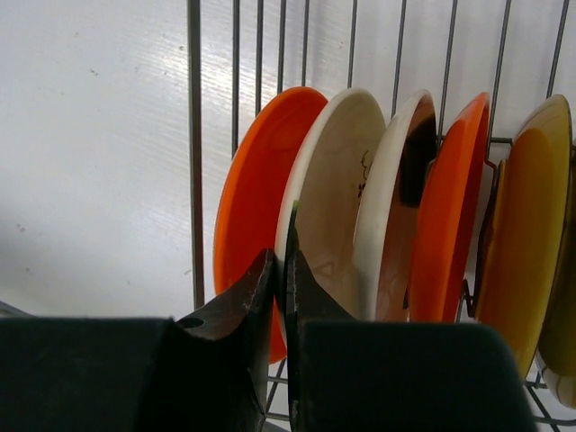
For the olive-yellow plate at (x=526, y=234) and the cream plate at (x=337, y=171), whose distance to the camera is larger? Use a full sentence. Of the olive-yellow plate at (x=526, y=234) and the cream plate at (x=337, y=171), the one sitting further away is the cream plate.
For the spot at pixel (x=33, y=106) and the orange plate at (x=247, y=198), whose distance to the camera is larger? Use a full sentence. Of the spot at pixel (x=33, y=106) and the orange plate at (x=247, y=198), the one sitting further away is the spot at pixel (x=33, y=106).
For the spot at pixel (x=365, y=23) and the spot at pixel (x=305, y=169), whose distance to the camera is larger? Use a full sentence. Of the spot at pixel (x=365, y=23) and the spot at pixel (x=305, y=169), the one sitting further away is the spot at pixel (x=365, y=23).
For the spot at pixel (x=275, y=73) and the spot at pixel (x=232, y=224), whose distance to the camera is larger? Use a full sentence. Of the spot at pixel (x=275, y=73) and the spot at pixel (x=232, y=224), the one sitting further away is the spot at pixel (x=275, y=73).
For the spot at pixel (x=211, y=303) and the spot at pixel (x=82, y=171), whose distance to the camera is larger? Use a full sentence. Of the spot at pixel (x=211, y=303) and the spot at pixel (x=82, y=171), the one sitting further away is the spot at pixel (x=82, y=171).
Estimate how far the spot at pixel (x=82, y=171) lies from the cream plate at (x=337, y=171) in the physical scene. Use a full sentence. Measured in 3D, the distance from the cream plate at (x=337, y=171) to the spot at pixel (x=82, y=171) is 241 mm.
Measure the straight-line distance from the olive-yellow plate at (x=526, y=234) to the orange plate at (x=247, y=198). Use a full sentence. The estimated distance from the orange plate at (x=247, y=198) to the olive-yellow plate at (x=526, y=234) is 115 mm.
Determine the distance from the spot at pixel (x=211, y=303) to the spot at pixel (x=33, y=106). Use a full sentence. A straight line from the spot at pixel (x=211, y=303) to the spot at pixel (x=33, y=106) would be 307 mm long.
